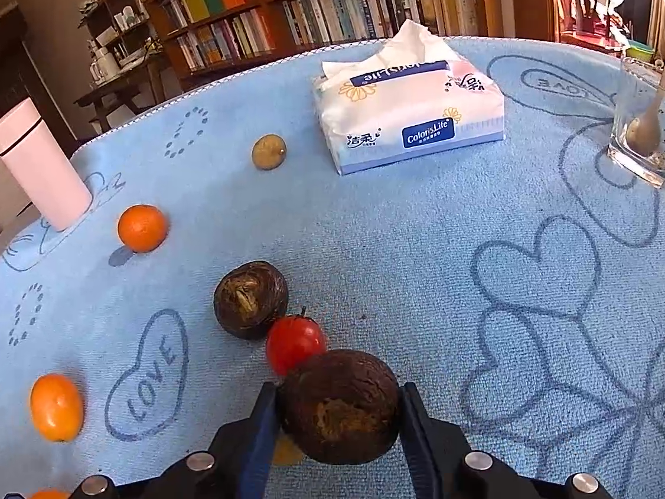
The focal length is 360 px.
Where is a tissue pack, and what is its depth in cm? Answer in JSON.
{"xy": [408, 105], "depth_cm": 20.3}
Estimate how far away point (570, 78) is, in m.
0.249
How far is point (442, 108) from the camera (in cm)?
20.3
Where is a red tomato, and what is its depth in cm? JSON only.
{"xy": [294, 344], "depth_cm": 15.1}
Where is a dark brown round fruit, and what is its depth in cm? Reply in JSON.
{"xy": [339, 415], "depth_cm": 10.5}
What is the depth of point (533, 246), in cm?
16.7
